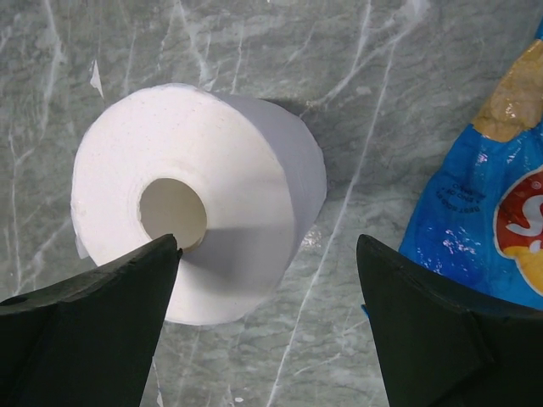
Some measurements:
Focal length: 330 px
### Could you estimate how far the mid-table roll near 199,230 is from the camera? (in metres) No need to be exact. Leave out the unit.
0.15

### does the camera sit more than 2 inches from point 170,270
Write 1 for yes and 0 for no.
1

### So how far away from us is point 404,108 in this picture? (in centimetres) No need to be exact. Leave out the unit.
20

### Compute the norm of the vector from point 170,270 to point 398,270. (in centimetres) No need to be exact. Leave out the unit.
9

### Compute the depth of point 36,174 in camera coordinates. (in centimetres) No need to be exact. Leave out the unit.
30

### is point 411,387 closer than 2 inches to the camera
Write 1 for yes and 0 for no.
0

